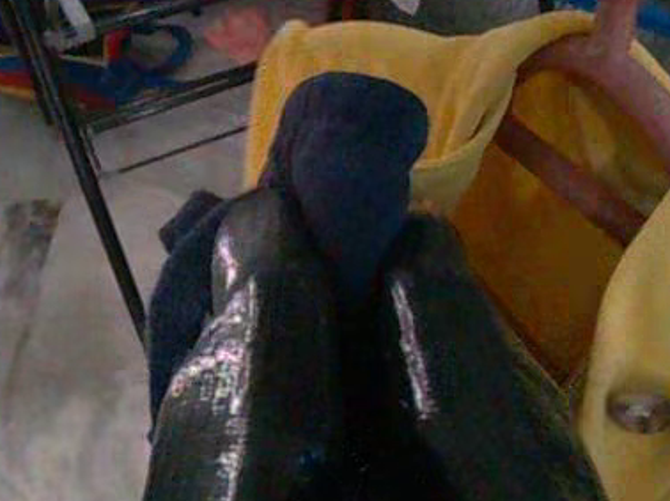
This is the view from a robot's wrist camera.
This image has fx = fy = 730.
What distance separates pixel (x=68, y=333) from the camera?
99.1 centimeters

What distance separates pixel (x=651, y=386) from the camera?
12.4 centimeters

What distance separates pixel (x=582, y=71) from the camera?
14.5 centimeters

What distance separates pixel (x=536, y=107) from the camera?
16.1 centimeters

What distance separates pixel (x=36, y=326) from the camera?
100.0 centimeters

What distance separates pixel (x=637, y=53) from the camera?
14.2 centimeters

